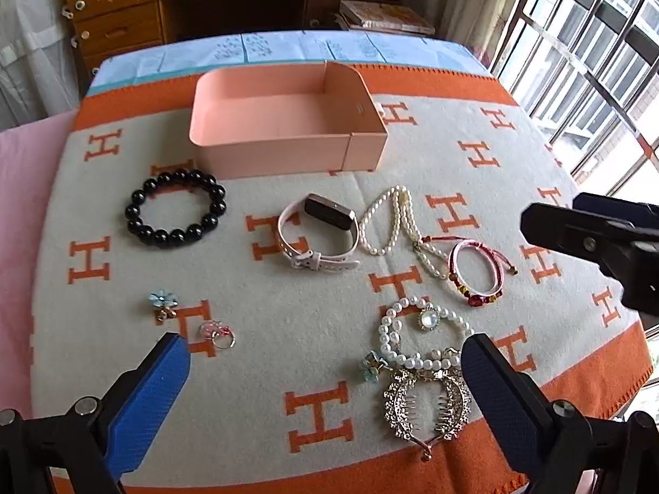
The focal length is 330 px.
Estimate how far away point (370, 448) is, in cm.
20.3
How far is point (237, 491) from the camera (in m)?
0.177
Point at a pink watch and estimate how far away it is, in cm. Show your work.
Pixel: (316, 206)
Endpoints: (318, 195), (318, 269)
Size in the image = 269 − 195 = 74 px
True size ≈ 6.2 cm
Distance = focal length × true size ÷ size in the image = 330 × 6.2 ÷ 74 = 27.6 cm
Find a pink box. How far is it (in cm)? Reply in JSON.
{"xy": [270, 118], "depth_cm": 34.6}
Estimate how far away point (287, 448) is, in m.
0.198
